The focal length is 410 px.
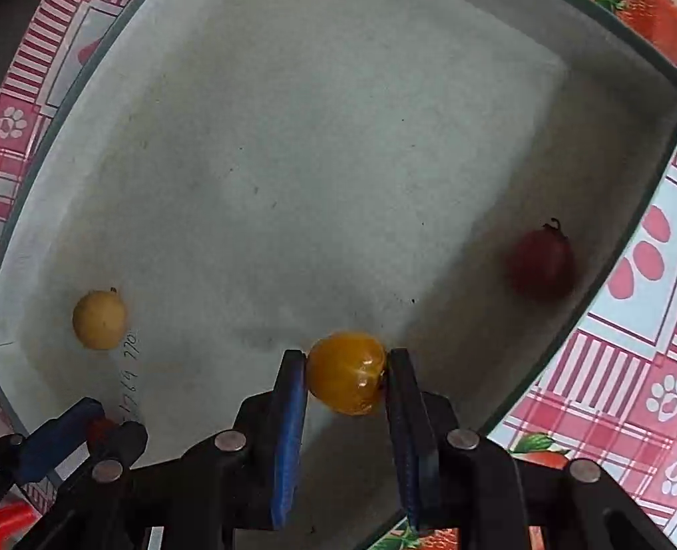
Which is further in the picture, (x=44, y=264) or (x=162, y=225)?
(x=44, y=264)

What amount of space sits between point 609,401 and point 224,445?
134mm

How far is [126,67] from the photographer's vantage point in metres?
0.16

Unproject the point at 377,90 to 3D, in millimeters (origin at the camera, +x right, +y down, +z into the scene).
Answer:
(15, -69, 143)

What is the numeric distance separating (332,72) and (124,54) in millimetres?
102

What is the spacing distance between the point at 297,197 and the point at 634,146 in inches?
5.09

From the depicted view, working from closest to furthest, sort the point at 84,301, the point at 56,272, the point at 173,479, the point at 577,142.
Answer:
1. the point at 173,479
2. the point at 577,142
3. the point at 84,301
4. the point at 56,272

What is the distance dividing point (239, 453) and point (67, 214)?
181 millimetres

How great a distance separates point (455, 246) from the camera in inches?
5.34

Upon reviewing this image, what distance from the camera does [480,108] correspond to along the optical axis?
0.13m

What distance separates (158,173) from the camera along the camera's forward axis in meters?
0.17

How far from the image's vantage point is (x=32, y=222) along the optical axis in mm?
168

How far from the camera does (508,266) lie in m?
0.13

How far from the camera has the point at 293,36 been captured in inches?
6.00

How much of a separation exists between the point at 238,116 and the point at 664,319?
18.9 centimetres

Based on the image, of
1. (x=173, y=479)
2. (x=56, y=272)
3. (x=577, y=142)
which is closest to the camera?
(x=173, y=479)

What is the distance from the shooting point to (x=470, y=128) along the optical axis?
134 mm

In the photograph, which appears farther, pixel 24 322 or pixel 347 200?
pixel 24 322

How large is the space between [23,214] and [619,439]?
0.934 ft

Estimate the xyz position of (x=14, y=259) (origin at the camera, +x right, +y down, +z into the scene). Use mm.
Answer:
(-174, -7, 170)

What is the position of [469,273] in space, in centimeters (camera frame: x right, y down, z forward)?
(4.4, 0.0, 13.4)

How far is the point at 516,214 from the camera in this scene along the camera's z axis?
130mm

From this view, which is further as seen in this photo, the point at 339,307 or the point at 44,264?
the point at 44,264
